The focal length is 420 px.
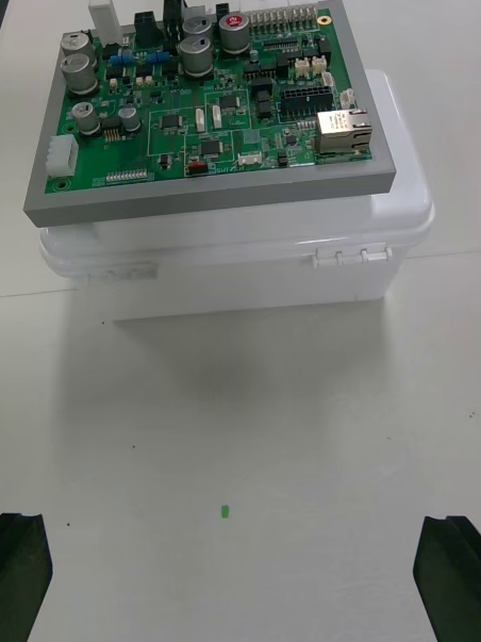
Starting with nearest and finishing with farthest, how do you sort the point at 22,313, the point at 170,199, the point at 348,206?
the point at 170,199, the point at 348,206, the point at 22,313

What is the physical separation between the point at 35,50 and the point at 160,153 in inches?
19.07

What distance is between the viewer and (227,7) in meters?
0.26

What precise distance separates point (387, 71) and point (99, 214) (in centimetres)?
42.7

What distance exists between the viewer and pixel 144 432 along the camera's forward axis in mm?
317

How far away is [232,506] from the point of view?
291 mm

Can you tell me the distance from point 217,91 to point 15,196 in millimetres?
291

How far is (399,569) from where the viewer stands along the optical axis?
0.872 ft

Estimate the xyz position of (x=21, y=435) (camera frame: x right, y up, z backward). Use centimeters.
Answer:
(-16.9, -8.9, -31.9)

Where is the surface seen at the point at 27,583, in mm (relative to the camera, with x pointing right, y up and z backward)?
(-42, -52, -80)

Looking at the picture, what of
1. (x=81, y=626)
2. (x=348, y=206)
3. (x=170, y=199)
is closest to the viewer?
(x=170, y=199)

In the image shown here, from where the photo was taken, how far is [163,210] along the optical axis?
22.2cm

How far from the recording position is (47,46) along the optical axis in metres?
0.56

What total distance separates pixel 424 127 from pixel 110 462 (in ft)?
1.45

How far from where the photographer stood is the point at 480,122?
435 mm

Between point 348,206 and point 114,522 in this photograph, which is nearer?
point 348,206

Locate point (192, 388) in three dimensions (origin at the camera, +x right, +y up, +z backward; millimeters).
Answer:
(-38, -53, -331)

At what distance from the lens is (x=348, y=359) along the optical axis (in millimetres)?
332

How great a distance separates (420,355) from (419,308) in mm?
42

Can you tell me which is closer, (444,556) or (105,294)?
(444,556)

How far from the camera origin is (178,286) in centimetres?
30.0

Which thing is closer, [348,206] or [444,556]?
[444,556]

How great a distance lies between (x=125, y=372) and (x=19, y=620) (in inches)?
10.50
